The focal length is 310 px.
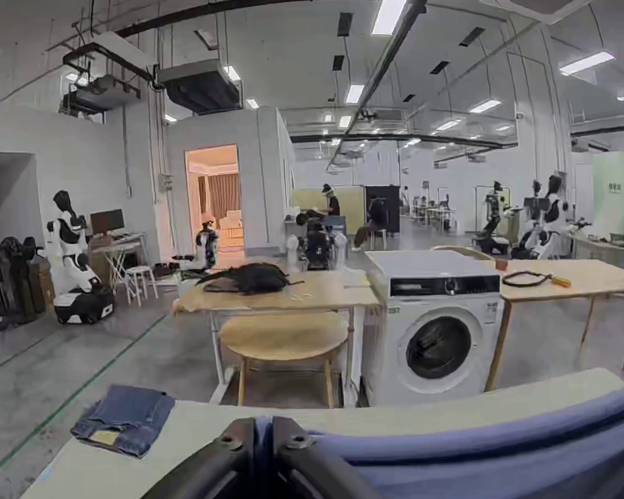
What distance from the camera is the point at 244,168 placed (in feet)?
19.603

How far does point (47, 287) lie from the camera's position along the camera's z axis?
3304mm

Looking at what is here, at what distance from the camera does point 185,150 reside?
584.0 centimetres

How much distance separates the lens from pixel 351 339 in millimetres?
1666

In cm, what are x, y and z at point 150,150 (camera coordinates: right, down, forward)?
(-296.0, -196.9, 512.6)

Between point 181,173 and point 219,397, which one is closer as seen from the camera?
point 219,397

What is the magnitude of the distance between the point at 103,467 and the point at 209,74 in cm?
518.1

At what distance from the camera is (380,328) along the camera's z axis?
141.4cm

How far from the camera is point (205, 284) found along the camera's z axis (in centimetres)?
159.9

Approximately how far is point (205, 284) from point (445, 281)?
121.7cm

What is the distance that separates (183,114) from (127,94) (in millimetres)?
1565

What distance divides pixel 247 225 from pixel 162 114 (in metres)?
2.971

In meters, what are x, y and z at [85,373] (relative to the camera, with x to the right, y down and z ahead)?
(-1.739, 0.947, 1.814)

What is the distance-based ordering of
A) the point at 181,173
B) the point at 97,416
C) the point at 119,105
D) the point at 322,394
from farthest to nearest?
1. the point at 181,173
2. the point at 119,105
3. the point at 322,394
4. the point at 97,416

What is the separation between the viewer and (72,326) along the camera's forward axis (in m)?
2.654

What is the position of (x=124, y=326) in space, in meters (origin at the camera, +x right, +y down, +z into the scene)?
(-1.959, 0.794, 2.754)

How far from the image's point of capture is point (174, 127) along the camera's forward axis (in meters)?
5.711

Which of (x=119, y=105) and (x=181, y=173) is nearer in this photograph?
(x=119, y=105)

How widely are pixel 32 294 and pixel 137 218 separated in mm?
2586

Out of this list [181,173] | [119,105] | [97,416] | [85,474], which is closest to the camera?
[85,474]

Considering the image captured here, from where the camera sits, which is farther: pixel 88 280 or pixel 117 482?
pixel 88 280

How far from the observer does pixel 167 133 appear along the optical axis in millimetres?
5737

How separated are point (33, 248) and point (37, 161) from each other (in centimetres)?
149.6
